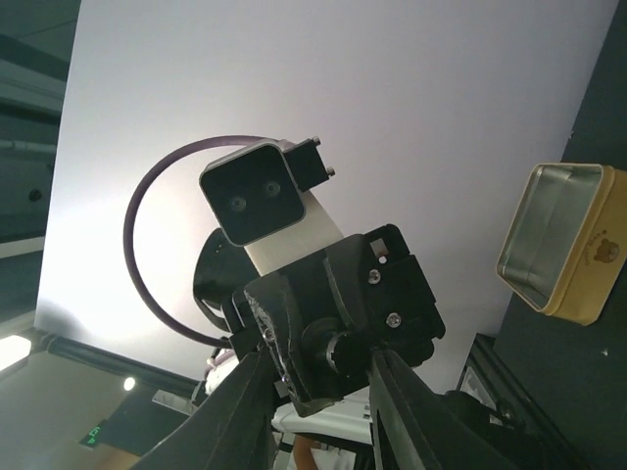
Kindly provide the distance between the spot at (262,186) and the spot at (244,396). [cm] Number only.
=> 13.0
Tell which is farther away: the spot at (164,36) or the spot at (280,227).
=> spot at (164,36)
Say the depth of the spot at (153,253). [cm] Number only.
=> 82.3
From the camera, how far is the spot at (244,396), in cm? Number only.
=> 6.8
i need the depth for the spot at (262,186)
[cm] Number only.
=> 18.6
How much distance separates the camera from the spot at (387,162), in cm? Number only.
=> 72.8
